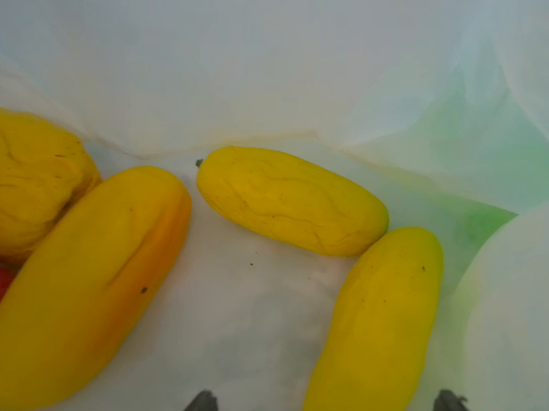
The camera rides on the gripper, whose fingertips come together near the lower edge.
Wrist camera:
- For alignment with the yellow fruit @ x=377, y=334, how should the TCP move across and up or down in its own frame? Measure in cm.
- 2.9 cm to the right and 4.4 cm down.
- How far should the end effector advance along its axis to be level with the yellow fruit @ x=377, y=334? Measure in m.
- Approximately 0.069 m.
